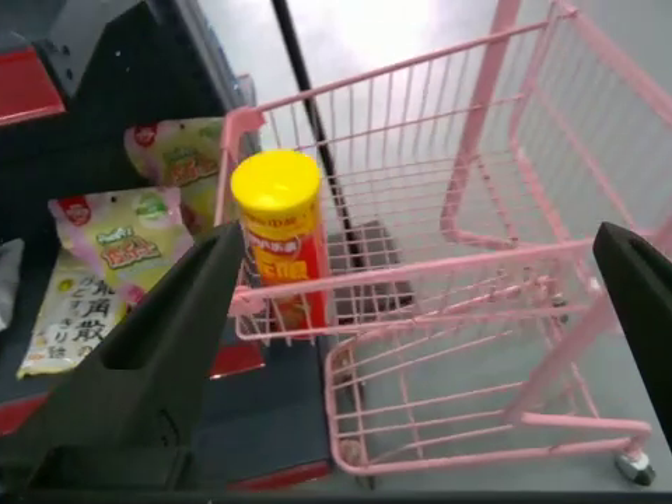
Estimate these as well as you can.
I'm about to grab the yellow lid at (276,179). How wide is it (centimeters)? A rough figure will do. 7 cm
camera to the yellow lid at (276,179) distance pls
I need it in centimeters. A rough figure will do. 37 cm
